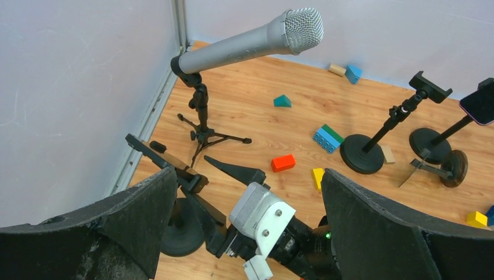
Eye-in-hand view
Moving straight along its axis, the tool tip reaches the level of the microphone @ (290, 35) after 17.8 cm.
From the hand's current position, the microphone is to the right.
Measured against the claw, the orange-red block lies right.
The camera is separated from the orange-red block by 57.7 cm.
